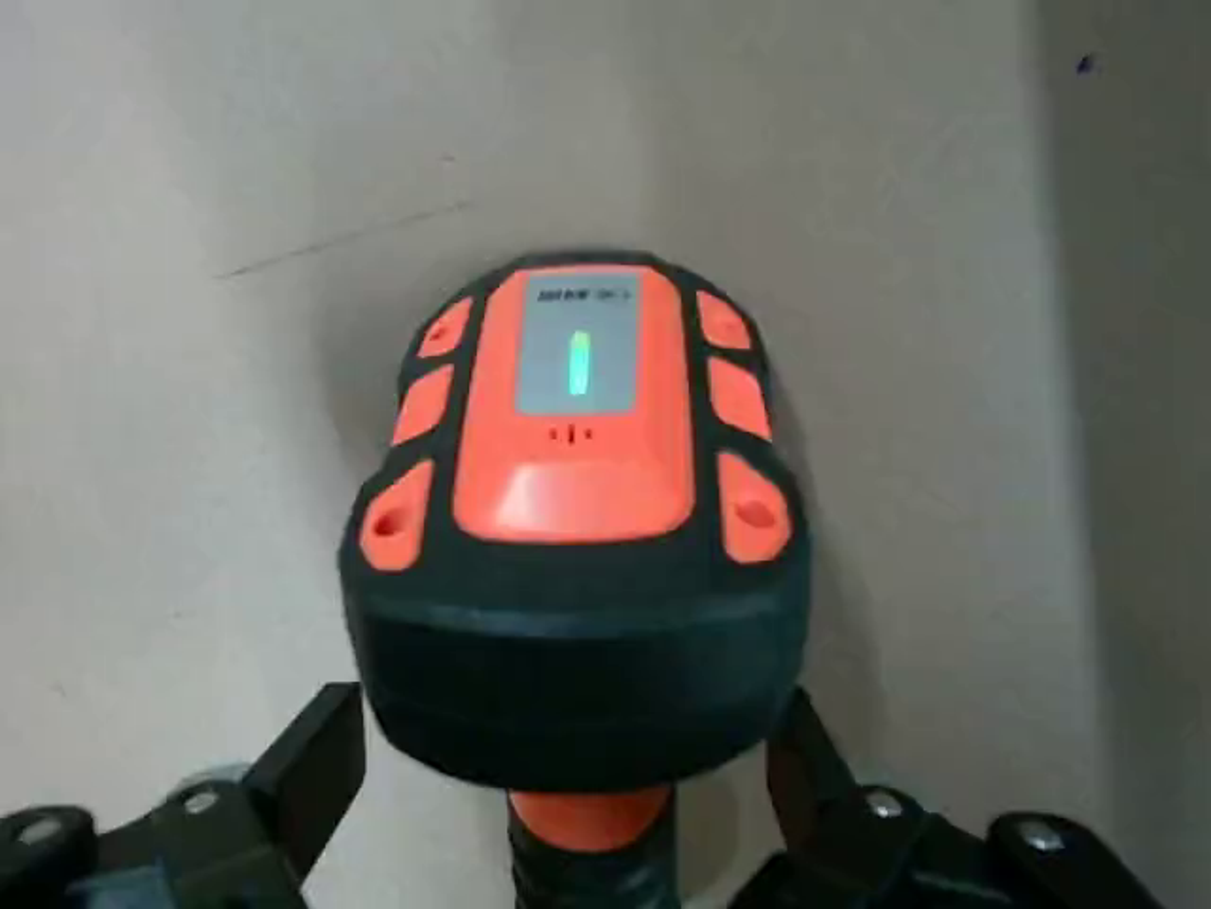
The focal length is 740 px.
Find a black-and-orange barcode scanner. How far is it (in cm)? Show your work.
Location: (574, 550)
Endpoints: (343, 580), (807, 580)
Apparent size = 807 − 343 = 464 px
Real size ≈ 6.1 cm
Distance = focal length × real size ÷ apparent size = 740 × 6.1 ÷ 464 = 9.7 cm
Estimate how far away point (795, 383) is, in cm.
17.6
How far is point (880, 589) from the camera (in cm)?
19.0
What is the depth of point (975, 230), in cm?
16.6
